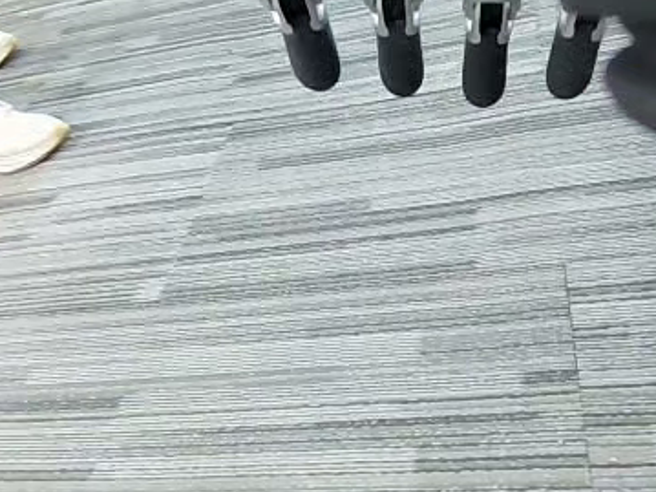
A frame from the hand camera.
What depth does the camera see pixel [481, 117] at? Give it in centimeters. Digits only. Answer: 61.0
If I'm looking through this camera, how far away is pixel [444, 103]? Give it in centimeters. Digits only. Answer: 64.1
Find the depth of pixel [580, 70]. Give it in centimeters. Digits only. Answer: 15.6
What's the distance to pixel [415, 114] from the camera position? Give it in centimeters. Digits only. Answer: 65.0
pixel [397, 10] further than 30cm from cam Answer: No
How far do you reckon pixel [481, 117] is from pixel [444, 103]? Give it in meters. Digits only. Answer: 0.052
